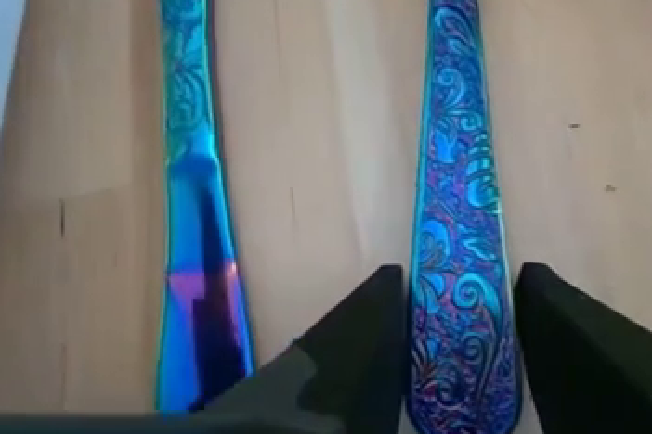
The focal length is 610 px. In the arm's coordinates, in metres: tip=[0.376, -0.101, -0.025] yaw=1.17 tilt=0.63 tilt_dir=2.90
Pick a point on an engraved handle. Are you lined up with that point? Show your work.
Engraved handle: at (457, 232)
Going straight down, the gripper lands at: (467, 294)
Error right in the image ≈ -0.001 m
Error up in the image ≈ 0.008 m
Image right, in the arm's axes = (cos(yaw), sin(yaw)) = (cos(1.17), sin(1.17)) = (0.390, 0.921)
Image up, in the arm's axes = (-sin(yaw), cos(yaw)) = (-0.921, 0.390)
Move = error right · image right + error up · image up = -0.001 · (0.390, 0.921) + 0.008 · (-0.921, 0.390) = (-0.008, 0.002) m
Goal = tip + move = (0.376, -0.101) + (-0.008, 0.002) = (0.368, -0.099) m
Length of the move = √((-0.008)² + 0.002²) = 0.008 m
Lined up (within 0.02 m)? 0.008 < 0.02, so yes
